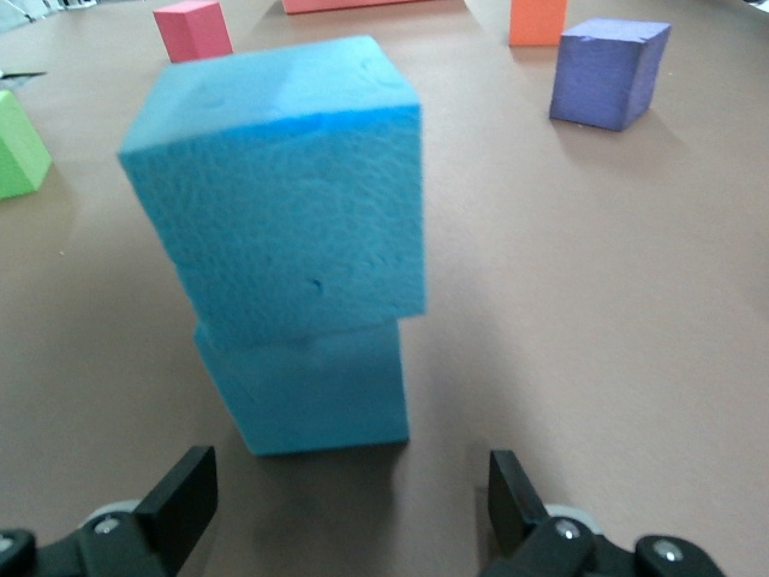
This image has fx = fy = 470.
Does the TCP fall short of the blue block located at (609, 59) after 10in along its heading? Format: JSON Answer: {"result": false}
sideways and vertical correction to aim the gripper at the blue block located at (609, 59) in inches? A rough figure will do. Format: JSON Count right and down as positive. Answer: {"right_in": 7, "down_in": -8}
